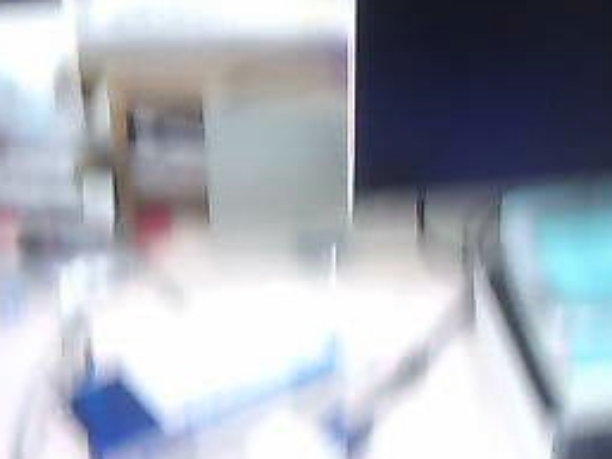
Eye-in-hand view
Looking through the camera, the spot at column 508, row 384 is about 76.5 cm away.
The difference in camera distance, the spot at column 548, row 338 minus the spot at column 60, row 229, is -23.6 cm.
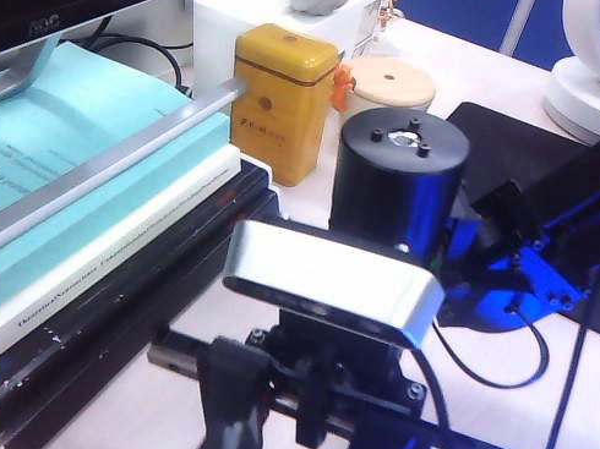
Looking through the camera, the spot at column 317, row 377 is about 24.0 cm away.
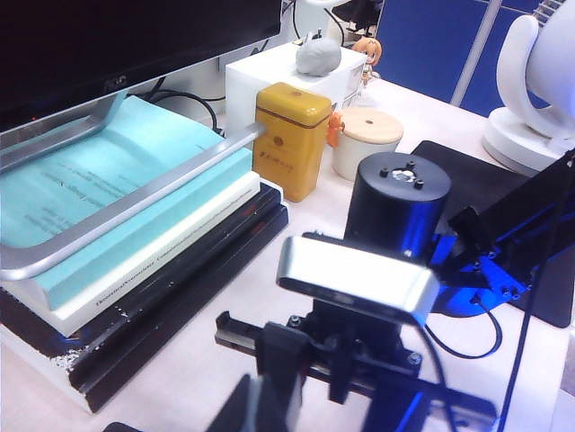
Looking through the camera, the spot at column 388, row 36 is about 246.1 cm away.
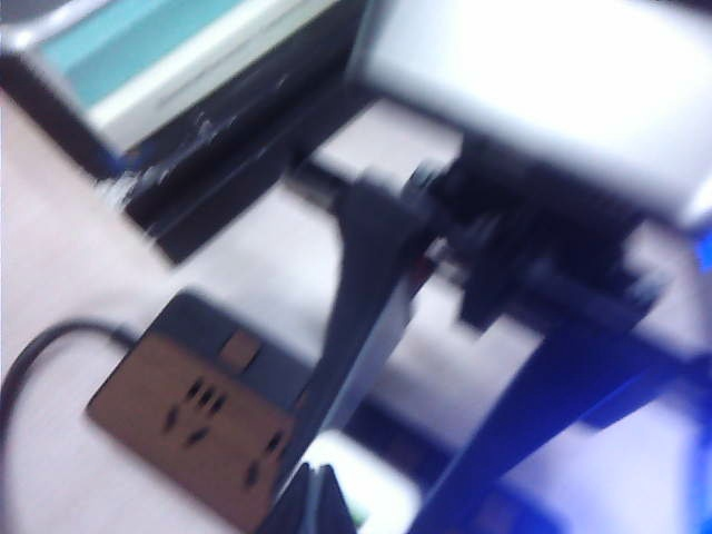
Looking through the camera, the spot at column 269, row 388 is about 21.6 cm away.
